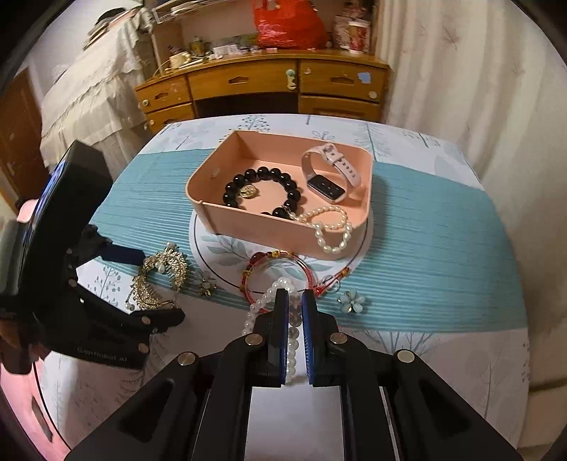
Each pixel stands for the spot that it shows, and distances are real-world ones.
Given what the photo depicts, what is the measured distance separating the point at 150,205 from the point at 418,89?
68.4 cm

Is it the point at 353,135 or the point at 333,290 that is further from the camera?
the point at 353,135

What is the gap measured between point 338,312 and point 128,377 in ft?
0.71

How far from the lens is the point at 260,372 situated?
6.5cm

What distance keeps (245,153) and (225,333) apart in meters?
0.23

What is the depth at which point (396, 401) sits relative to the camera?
0.163 ft

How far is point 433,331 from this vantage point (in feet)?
0.52

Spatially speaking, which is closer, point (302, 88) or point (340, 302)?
point (340, 302)

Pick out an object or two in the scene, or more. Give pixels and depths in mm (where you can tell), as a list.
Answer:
- pink tray [269,230]: 190 mm
- white pearl strand [292,340]

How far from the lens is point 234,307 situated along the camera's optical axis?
0.595ft

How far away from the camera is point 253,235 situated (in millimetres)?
206

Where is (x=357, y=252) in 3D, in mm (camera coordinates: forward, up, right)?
(208, -9, 65)

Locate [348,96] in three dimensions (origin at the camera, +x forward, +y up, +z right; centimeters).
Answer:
(73.3, 61.3, 23.5)

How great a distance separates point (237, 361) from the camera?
65 millimetres

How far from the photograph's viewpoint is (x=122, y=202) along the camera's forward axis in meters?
0.27

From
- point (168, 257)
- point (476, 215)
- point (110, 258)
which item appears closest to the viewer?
point (110, 258)

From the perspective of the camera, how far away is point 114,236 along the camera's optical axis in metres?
0.23

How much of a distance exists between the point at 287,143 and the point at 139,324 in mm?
250
